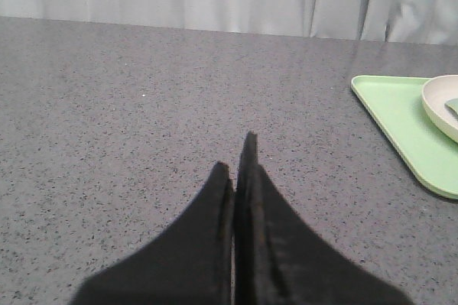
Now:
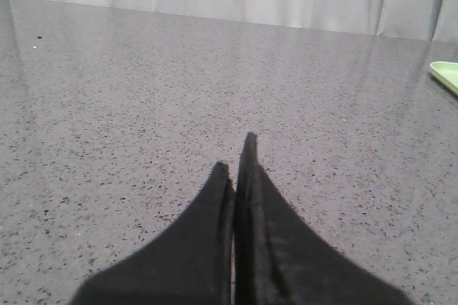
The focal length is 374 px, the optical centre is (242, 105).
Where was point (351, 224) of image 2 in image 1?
hidden
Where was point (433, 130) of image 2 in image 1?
[344, 161]
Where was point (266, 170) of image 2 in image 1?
hidden
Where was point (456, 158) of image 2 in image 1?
[359, 193]
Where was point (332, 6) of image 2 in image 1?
[268, 10]
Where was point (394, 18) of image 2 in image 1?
[326, 20]
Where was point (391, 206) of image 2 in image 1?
hidden
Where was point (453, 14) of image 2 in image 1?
[378, 15]
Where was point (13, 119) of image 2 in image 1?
out of view
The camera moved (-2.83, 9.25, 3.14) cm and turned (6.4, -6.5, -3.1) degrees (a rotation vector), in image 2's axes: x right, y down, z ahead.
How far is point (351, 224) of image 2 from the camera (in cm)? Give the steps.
Same point in image 1: hidden, so can't triangulate
Depth: about 23.2 cm
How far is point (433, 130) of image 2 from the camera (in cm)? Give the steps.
Same point in image 1: (344, 161)
Lens distortion: small
Without the rotation = (344, 161) rotated by (-6.4, 6.5, 3.1) degrees = (390, 215)
Parallax in y = 215 - 130 = 85 px
Pixels from centre = 215 - 105 = 110 px
Depth = (focal length * move down - pixels from centre * move ahead) / parallax = (374 * 9.25 - 110 * 3.14) / 85 = (3459.5 - 345.4) / 85 = 3114.1 / 85 = 36.6 cm
